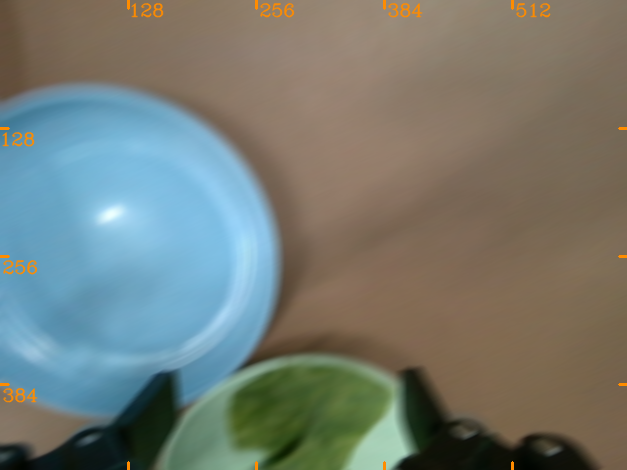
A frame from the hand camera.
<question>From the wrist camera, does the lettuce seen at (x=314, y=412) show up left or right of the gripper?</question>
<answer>Right.</answer>
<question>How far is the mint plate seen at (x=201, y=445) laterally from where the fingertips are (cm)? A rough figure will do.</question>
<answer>Left: 7 centimetres.</answer>
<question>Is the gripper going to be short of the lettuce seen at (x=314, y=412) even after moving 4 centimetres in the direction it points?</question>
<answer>Yep.</answer>
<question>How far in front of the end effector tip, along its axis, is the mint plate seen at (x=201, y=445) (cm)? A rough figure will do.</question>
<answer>9 centimetres.</answer>
